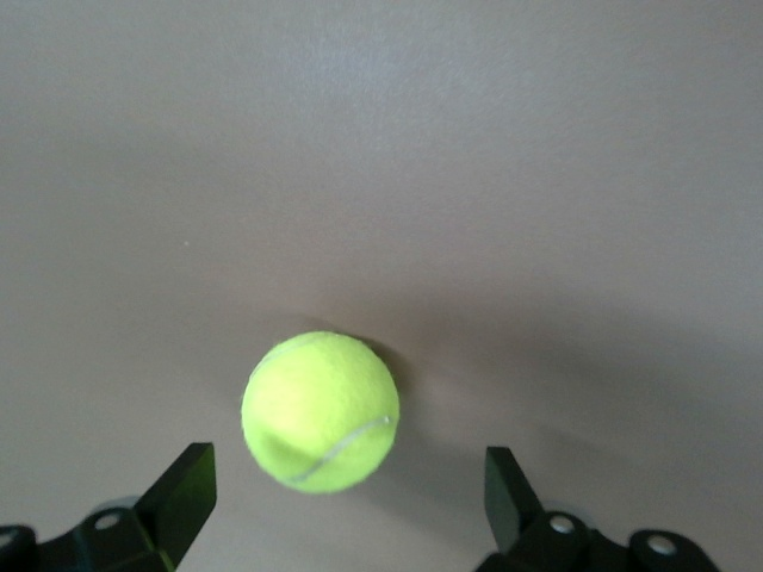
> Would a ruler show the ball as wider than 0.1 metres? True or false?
false
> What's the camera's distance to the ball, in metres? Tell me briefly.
The ball has a depth from the camera of 0.155 metres.
